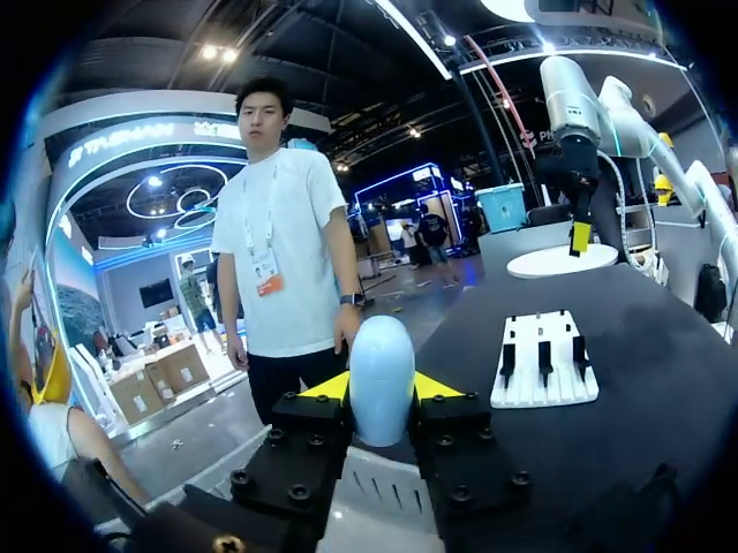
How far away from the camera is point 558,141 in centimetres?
26.3

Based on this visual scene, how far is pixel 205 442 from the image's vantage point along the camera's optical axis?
114.4 centimetres

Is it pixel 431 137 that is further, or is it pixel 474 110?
pixel 431 137

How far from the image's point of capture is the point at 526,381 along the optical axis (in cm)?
27.7

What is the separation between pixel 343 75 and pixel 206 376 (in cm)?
547.8

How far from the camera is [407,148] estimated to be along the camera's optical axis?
5.784 m

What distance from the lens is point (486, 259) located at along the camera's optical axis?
1502 millimetres

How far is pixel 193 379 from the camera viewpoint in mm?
2018

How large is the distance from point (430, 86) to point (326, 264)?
590.4 cm

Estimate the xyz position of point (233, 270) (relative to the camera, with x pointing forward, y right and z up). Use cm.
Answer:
(71.5, -49.6, 4.0)

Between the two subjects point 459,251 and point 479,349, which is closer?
point 479,349

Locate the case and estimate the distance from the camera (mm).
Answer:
(382, 380), 80 mm

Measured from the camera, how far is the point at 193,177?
3.249 m

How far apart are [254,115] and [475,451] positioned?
86.8 cm

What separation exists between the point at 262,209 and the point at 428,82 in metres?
5.690

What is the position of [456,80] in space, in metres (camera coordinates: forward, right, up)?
(2.124, 0.941, 2.511)

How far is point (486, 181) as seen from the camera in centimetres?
534.8
